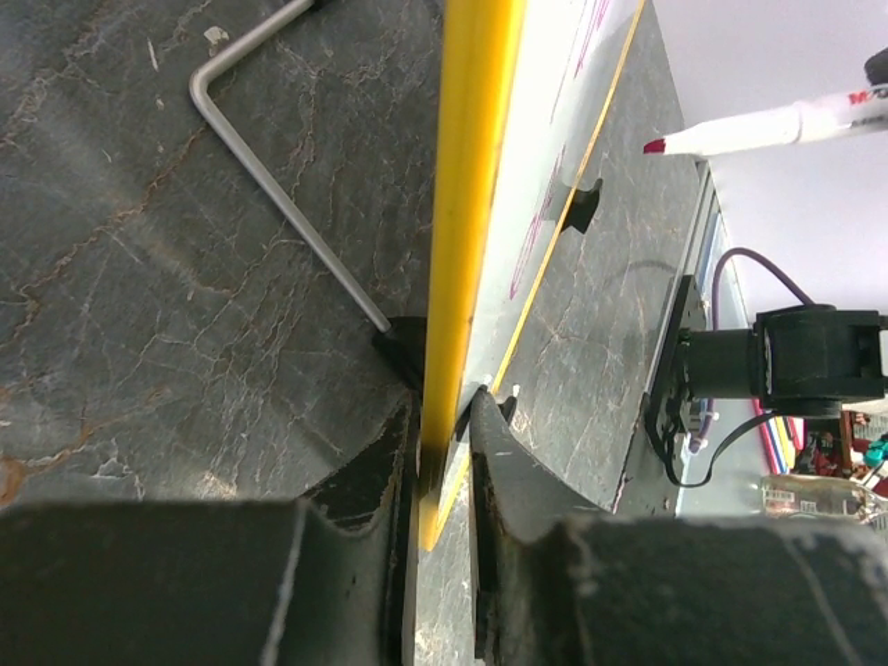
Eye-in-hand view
**Question:** How far to go forward till I'm level with the marker at (849,114)?
**Answer:** The forward offset of the marker at (849,114) from the gripper's fingertips along the tool axis is 0.033m.

**Question:** What's the left-right separation from the fingertips to the marker at (849,114)?
**Answer:** Centering the tool tip on the marker at (849,114) calls for a sideways translation of 0.091m to the right.

